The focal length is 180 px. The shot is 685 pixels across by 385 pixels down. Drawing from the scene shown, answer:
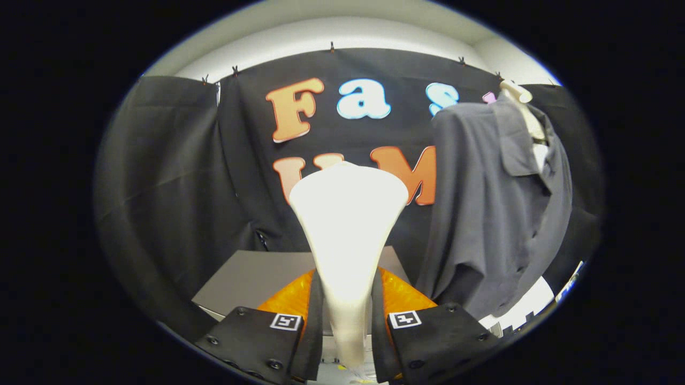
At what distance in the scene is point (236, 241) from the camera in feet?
2.683

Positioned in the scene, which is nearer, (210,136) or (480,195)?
(480,195)

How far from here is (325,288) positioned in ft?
0.374

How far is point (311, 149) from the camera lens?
2.606 ft

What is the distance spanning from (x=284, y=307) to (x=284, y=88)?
3.204ft

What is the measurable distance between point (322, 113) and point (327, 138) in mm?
147

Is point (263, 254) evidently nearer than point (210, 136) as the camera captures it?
Yes

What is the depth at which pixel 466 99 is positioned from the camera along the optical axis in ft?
2.121

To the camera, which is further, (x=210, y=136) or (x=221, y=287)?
(x=210, y=136)

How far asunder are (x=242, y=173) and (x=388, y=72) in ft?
3.247

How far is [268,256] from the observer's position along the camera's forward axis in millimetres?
492

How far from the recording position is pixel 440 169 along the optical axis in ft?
0.788

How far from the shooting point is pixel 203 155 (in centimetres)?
64.9

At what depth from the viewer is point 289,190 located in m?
0.878

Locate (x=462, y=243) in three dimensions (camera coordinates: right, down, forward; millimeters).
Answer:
(166, 72, 206)

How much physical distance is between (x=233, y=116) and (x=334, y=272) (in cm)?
105.2

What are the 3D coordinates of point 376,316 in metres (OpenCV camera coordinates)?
(0.015, 0.068, 0.069)
